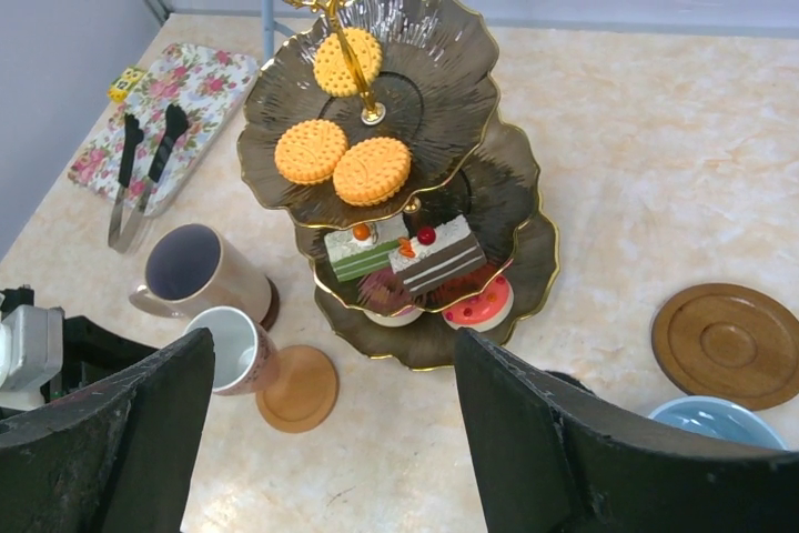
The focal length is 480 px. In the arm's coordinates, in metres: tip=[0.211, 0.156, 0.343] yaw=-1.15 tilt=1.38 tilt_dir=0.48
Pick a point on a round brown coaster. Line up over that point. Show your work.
Round brown coaster: pixel (299, 399)
Where the gripper would land: (443, 464)
Error right in the picture ~ -0.139 m
Error up in the picture ~ 0.067 m
Picture right, in the arm's axes = (cos(yaw), sin(yaw)) = (cos(-1.15), sin(-1.15)) = (0.408, -0.913)
Picture up, in the arm's axes = (-sin(yaw), cos(yaw)) = (0.913, 0.408)
Move = error right * picture right + error up * picture up = -0.139 * (0.408, -0.913) + 0.067 * (0.913, 0.408) = (0.004, 0.154) m
Target = tip + move = (0.211, 0.156) + (0.004, 0.154) = (0.215, 0.310) m
Length of the move = sqrt(0.004**2 + 0.154**2) = 0.154 m
Lined up before the move (within 0.02 m)? 0.154 >= 0.02, so no
